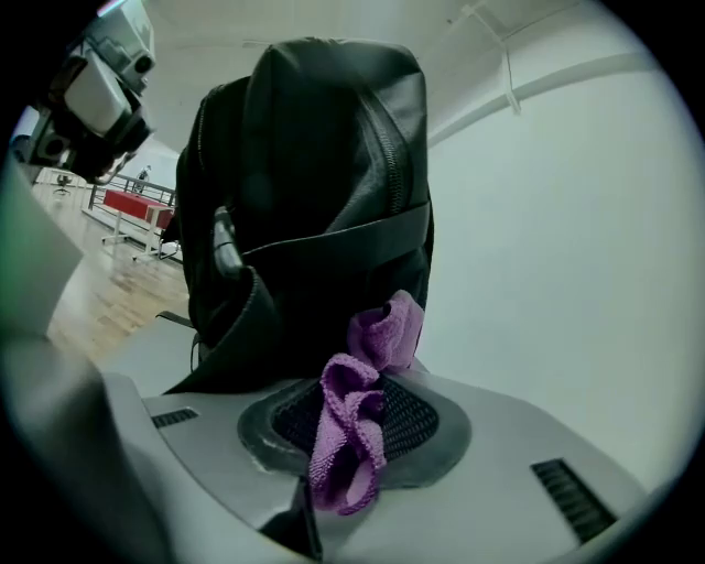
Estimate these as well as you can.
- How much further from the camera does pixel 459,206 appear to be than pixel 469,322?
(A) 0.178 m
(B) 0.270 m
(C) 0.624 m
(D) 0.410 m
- A
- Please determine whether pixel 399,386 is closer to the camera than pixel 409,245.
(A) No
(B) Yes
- B
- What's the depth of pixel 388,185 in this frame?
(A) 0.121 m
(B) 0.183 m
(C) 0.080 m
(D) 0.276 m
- C
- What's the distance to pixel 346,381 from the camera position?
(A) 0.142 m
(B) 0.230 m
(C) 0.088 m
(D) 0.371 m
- C
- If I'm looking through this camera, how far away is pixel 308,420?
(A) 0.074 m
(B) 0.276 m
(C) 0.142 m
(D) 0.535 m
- A
